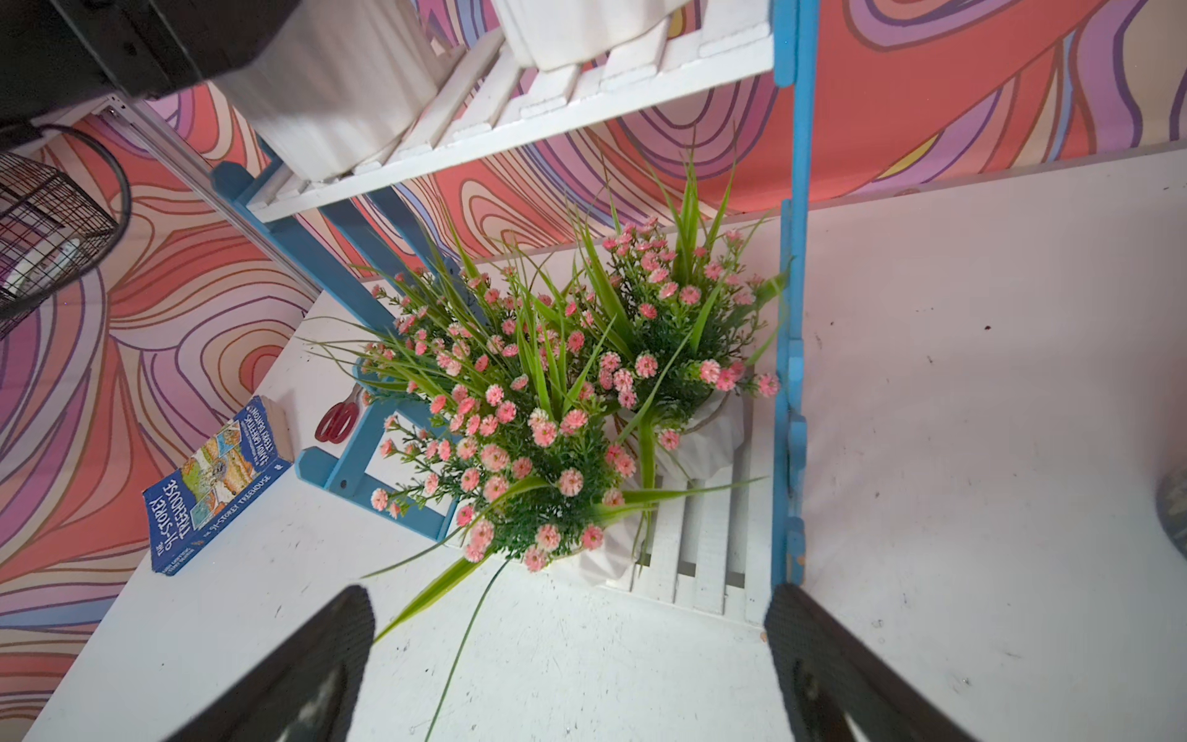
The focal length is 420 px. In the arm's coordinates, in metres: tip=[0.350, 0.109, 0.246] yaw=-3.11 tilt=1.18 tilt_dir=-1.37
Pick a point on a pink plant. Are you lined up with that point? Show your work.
Pink plant: at (570, 483)
Spot straight below the gripper: (706, 690)
Gap right in the picture ≈ -0.029 m
Gap up in the picture ≈ 0.063 m
Picture right, in the arm's axes = (cos(yaw), sin(yaw)) = (cos(-3.11), sin(-3.11)) = (-1.000, -0.032)
Picture up, in the arm's axes = (-sin(yaw), cos(yaw)) = (0.032, -1.000)
Move = gap right × picture right + gap up × picture up = -0.029 × (-1.000, -0.032) + 0.063 × (0.032, -1.000) = (0.031, -0.062) m
Target = tip + move = (0.350, 0.109) + (0.031, -0.062) = (0.381, 0.047) m
Distance to move = √(0.031² + (-0.062)²) = 0.069 m
Lined up (within 0.02 m)? 0.069 ≥ 0.02, so no
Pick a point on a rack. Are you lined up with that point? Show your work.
Rack: at (756, 37)
Spot straight below the gripper: (706, 690)
Gap right in the picture ≈ 0.071 m
Gap up in the picture ≈ 0.122 m
Picture right, in the arm's axes = (cos(yaw), sin(yaw)) = (cos(-3.11), sin(-3.11)) = (-1.000, -0.032)
Picture up, in the arm's axes = (-sin(yaw), cos(yaw)) = (0.032, -1.000)
Move = gap right × picture right + gap up × picture up = 0.071 × (-1.000, -0.032) + 0.122 × (0.032, -1.000) = (-0.067, -0.124) m
Target = tip + move = (0.350, 0.109) + (-0.067, -0.124) = (0.283, -0.015) m
Distance to move = √((-0.067)² + (-0.124)²) = 0.141 m
Lined up (within 0.02 m)? 0.141 ≥ 0.02, so no
